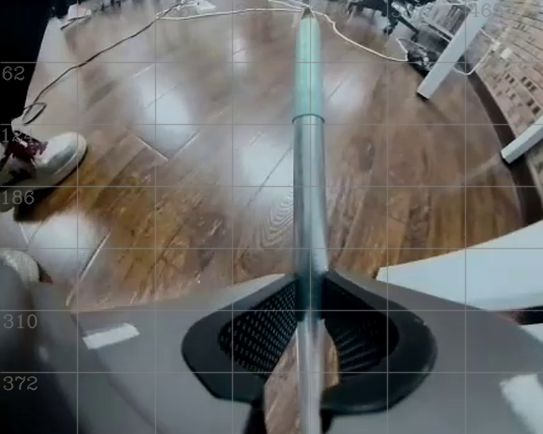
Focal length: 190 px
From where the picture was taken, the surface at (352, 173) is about 330 mm away.
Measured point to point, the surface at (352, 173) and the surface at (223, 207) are 244 mm apart.
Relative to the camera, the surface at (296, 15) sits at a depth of 635 mm.
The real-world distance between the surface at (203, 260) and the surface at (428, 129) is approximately 663 mm.
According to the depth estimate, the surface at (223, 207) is 300 mm from the camera.
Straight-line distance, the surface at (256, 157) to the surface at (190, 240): 178 mm.
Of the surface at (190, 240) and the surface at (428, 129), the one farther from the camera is the surface at (428, 129).
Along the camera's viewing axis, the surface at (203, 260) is 275 mm out.
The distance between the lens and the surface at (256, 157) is 331 mm.
